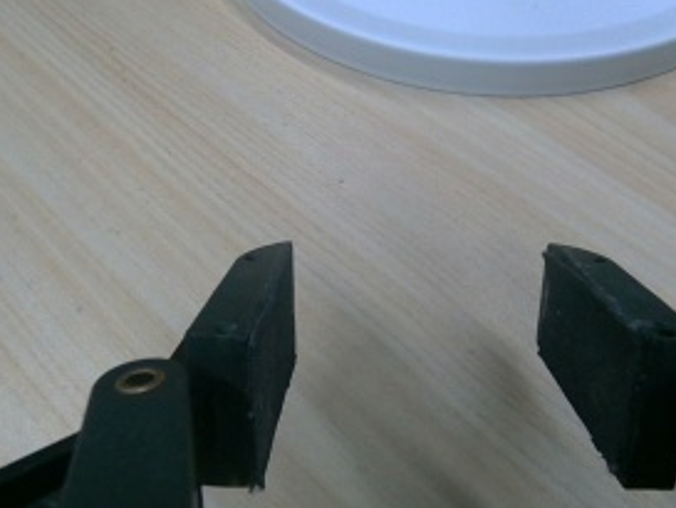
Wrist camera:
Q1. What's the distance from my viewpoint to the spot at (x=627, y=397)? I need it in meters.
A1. 0.069 m, roughly.

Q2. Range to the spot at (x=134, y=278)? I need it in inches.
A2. Looks like 5.3 in.

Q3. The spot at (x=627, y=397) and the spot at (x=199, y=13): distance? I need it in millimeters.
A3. Looks like 167 mm.

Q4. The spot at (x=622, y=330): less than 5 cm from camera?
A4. No

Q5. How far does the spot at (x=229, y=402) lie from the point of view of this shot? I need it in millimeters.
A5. 69 mm from the camera.

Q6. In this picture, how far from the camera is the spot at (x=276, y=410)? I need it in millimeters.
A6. The spot at (x=276, y=410) sits about 81 mm away.

